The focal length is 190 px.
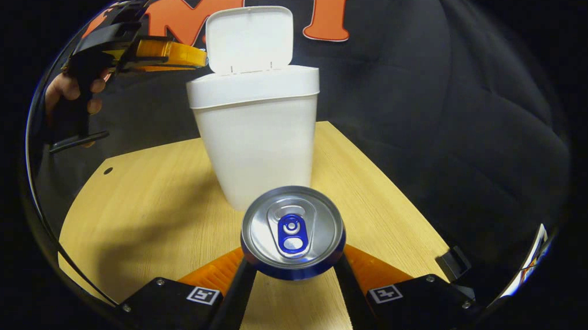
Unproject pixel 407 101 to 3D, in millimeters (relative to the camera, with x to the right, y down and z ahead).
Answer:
(426, -272, 559)

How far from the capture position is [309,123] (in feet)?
0.975

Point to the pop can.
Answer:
(293,232)

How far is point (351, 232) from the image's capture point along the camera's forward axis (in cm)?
31.0

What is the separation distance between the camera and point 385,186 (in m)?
0.422

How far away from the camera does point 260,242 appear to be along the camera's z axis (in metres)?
0.094

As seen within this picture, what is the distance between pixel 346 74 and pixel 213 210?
656mm

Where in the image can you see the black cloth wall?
[441, 99]

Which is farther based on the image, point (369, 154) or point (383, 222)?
point (369, 154)

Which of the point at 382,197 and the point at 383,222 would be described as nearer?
the point at 383,222

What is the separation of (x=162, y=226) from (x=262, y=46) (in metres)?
0.506

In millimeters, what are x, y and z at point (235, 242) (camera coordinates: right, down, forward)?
(-104, 156, 290)

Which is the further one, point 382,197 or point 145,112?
point 145,112

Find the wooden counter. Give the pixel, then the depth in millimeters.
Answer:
[152, 209], 331 millimeters

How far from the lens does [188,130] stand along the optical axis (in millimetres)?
660

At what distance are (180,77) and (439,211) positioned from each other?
1201mm

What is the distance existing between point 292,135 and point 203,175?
0.966ft

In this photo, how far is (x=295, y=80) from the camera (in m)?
0.245

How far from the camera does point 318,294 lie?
0.691ft

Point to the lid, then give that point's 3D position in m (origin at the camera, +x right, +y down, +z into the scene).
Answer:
(249, 38), at (-0.100, -0.330, 0.322)

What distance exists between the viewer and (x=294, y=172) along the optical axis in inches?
13.56
